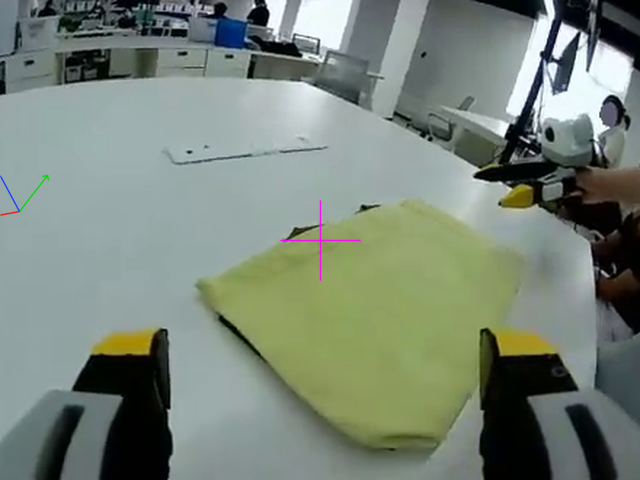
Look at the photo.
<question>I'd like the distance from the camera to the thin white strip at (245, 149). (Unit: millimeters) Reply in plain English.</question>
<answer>Depth: 459 millimeters.</answer>
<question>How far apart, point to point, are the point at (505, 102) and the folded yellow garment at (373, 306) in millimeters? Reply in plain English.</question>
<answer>Around 4872 millimeters.</answer>
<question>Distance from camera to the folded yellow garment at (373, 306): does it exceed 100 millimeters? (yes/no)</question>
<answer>yes</answer>
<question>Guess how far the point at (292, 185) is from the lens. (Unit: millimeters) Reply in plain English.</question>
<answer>Estimated at 401 millimeters.</answer>
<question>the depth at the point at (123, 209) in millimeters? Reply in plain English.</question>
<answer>About 269 millimeters.</answer>
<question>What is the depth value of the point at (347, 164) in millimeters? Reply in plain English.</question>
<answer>512 millimeters or so.</answer>
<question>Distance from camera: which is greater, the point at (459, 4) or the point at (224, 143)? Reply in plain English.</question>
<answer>The point at (459, 4) sits farther back.</answer>
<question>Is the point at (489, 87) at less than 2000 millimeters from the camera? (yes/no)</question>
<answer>no</answer>
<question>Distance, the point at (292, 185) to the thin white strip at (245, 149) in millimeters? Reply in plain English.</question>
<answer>Roughly 122 millimeters in a straight line.</answer>
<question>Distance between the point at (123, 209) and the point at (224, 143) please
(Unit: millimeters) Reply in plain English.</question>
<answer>They're about 234 millimeters apart.</answer>
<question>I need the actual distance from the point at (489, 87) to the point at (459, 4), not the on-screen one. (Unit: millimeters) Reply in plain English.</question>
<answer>Estimated: 1537 millimeters.</answer>
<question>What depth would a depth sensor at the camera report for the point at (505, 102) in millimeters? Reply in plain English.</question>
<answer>Depth: 3680 millimeters.</answer>
